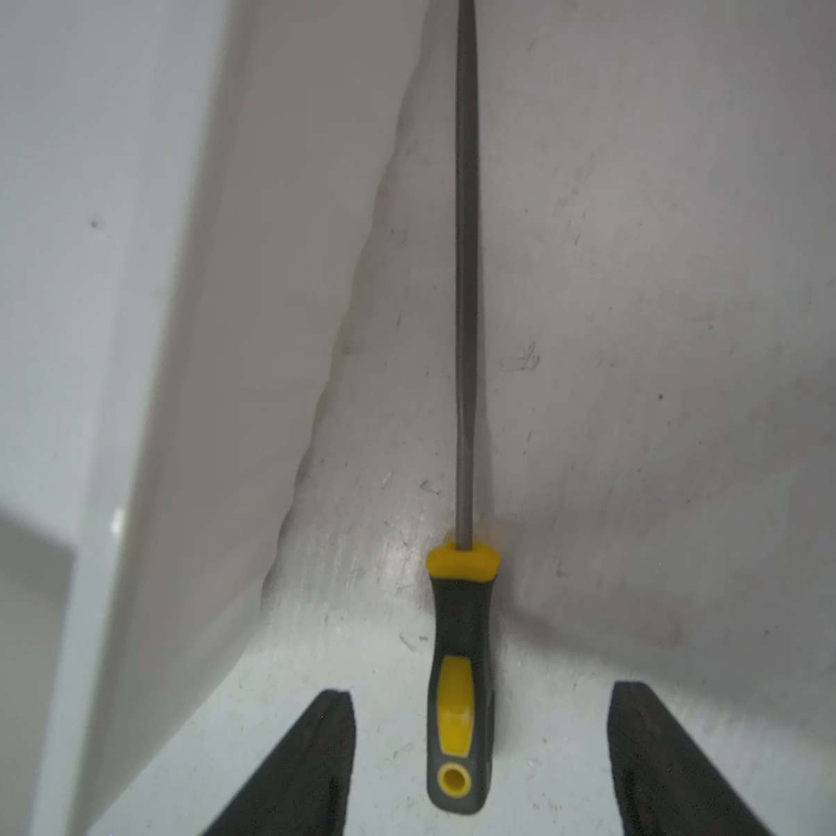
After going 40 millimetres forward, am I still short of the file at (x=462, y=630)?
No
